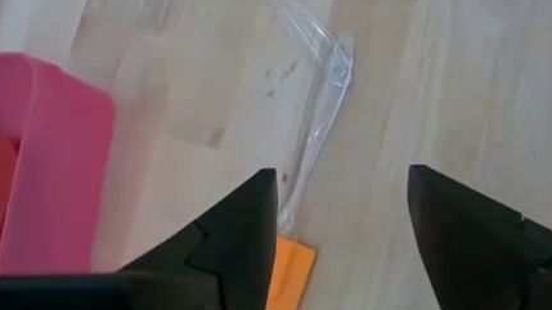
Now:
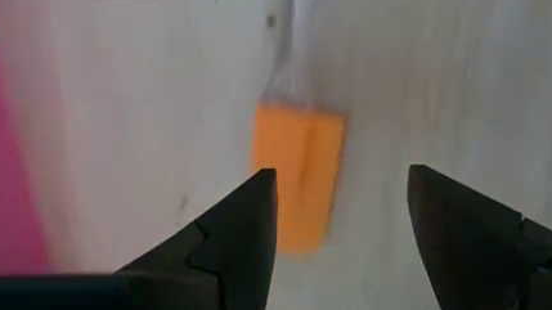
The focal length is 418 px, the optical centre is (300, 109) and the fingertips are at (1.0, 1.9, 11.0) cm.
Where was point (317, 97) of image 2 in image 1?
[300, 232]
